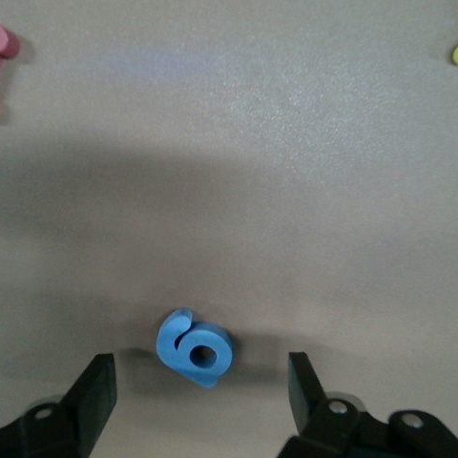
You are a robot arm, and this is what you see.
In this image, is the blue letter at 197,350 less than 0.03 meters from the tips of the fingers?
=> Yes
